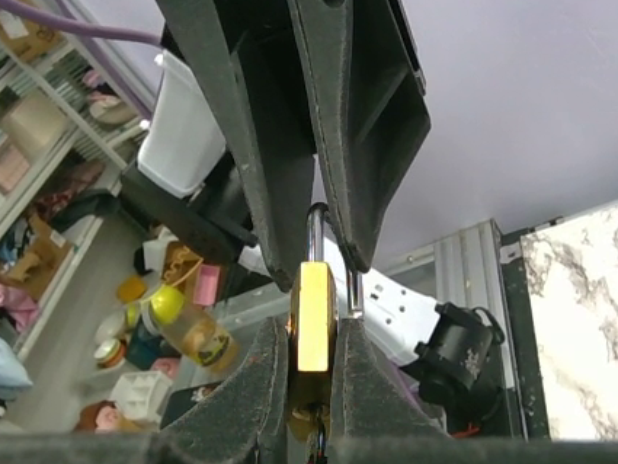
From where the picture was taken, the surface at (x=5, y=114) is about 2.39 m away.
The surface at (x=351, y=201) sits 0.16 m from the camera.
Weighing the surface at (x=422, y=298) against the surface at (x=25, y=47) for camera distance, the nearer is the surface at (x=422, y=298).
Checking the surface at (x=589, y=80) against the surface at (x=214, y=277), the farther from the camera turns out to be the surface at (x=214, y=277).
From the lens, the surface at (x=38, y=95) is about 2.50 m away.
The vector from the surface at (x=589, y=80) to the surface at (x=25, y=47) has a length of 2.12 m.
